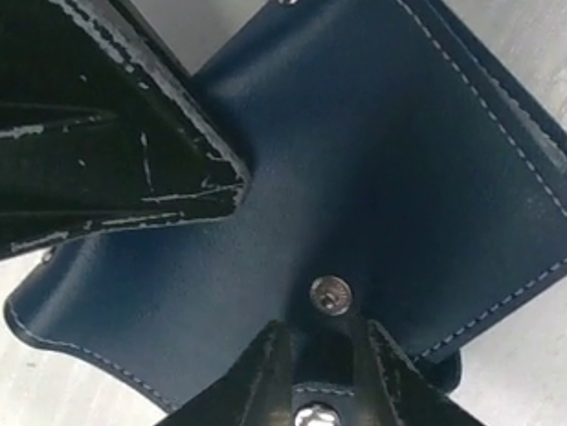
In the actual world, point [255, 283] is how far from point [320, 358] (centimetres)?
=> Straight line: 2.2 cm.
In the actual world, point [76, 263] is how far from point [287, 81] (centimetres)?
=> Straight line: 6.0 cm.
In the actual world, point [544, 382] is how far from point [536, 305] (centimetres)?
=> Straight line: 2.0 cm.
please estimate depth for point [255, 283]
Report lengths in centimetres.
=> It's 15.1 cm away.
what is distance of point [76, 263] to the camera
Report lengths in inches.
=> About 6.1 in.
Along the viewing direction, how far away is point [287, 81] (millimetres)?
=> Its depth is about 135 mm.
